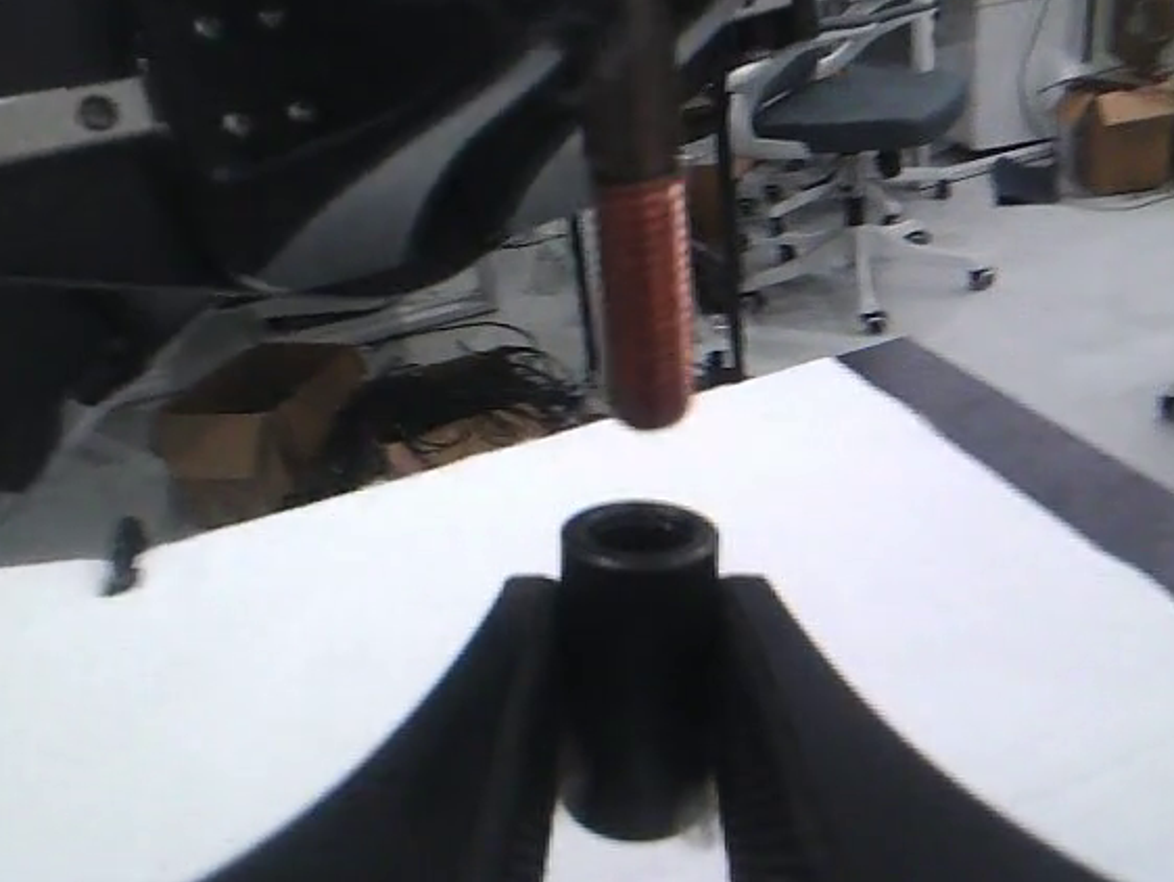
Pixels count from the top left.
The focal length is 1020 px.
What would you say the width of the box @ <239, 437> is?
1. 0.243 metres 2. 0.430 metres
2
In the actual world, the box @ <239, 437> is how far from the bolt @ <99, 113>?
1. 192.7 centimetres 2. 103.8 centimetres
1
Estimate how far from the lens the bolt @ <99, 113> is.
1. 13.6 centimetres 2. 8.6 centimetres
1
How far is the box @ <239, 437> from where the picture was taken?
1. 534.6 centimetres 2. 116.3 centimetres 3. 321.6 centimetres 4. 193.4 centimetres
4
